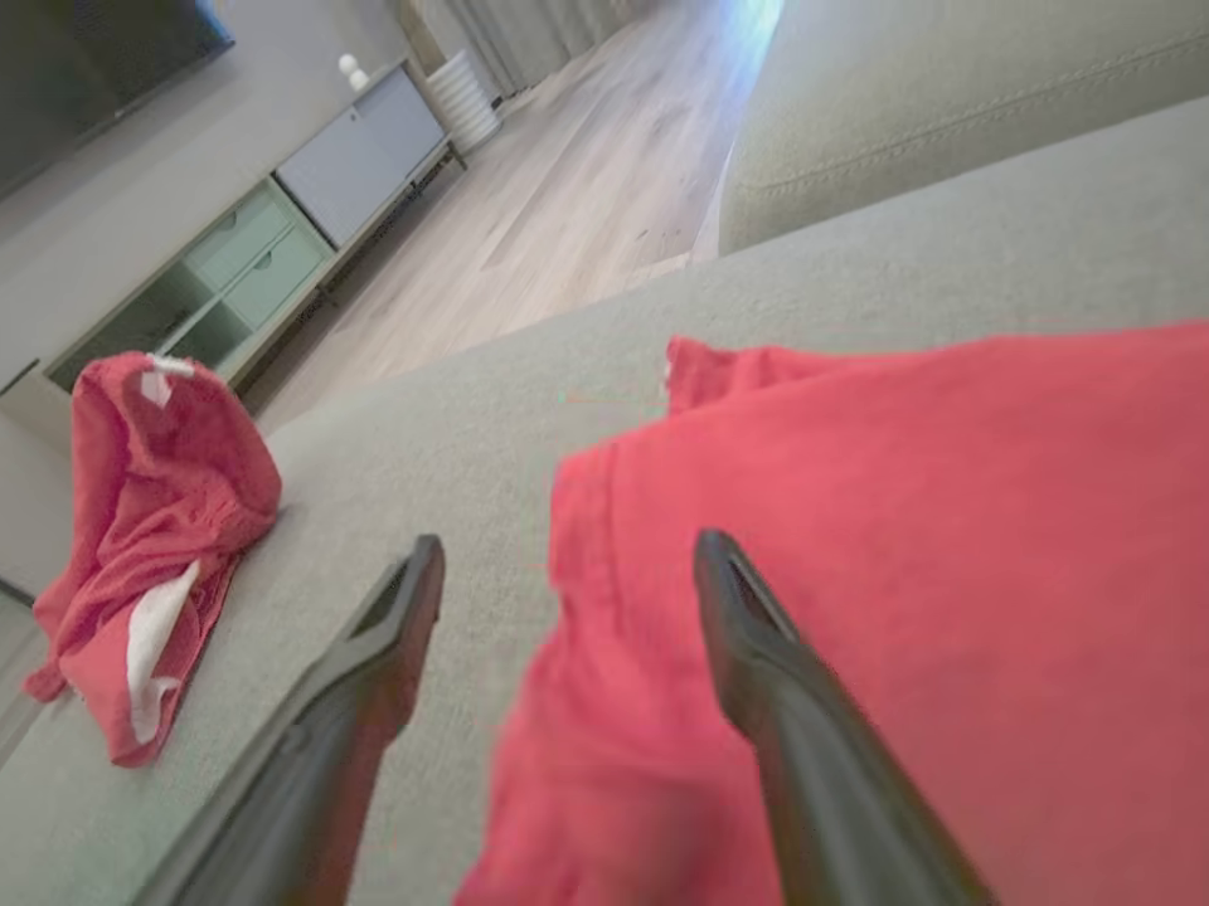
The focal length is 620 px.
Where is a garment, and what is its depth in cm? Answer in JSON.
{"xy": [174, 473], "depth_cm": 33.4}
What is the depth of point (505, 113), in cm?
317.4
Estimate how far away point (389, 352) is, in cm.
170.1
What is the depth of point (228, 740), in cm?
25.1
